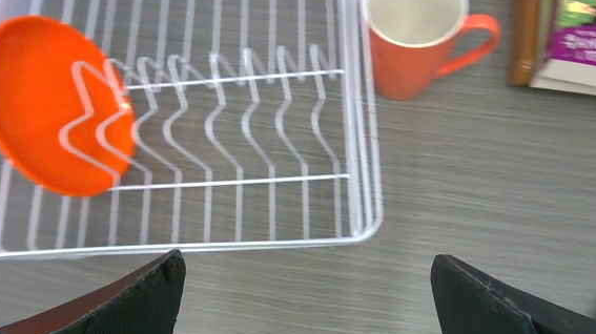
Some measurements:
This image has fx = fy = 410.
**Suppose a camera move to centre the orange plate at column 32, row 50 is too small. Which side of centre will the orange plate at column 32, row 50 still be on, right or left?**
Left.

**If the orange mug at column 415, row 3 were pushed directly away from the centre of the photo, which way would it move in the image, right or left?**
Right.

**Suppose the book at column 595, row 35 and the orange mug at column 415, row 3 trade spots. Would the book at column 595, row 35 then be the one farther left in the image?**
Yes.

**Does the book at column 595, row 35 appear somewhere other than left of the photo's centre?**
Yes.

